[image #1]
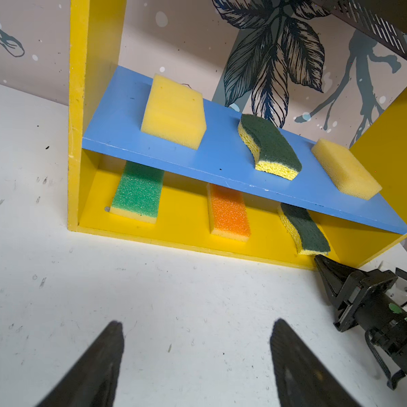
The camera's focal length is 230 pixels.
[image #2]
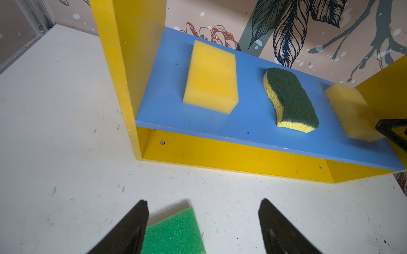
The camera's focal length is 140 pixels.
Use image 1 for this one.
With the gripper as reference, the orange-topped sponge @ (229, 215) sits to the right.
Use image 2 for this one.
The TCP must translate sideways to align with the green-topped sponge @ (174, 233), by 0.045m left.
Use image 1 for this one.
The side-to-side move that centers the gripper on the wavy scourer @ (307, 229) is 0.226m right.
